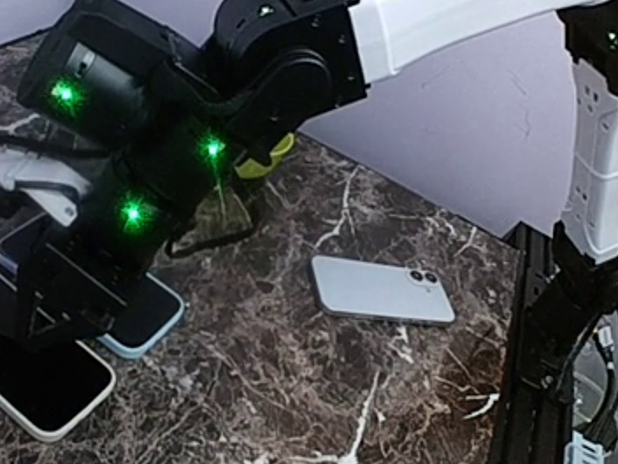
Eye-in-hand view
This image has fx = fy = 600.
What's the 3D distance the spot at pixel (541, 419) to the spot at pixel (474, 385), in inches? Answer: The distance is about 3.0 in.
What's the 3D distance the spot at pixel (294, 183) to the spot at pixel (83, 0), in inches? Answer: The distance is about 16.8 in.
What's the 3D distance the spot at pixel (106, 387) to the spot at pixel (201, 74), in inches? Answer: The distance is about 8.7 in.
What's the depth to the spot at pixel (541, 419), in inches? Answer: Close to 20.7 in.
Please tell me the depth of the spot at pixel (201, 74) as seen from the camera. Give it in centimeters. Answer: It's roughly 29.5 cm from the lens.
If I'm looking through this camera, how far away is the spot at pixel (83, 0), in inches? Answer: 10.5 in or so.
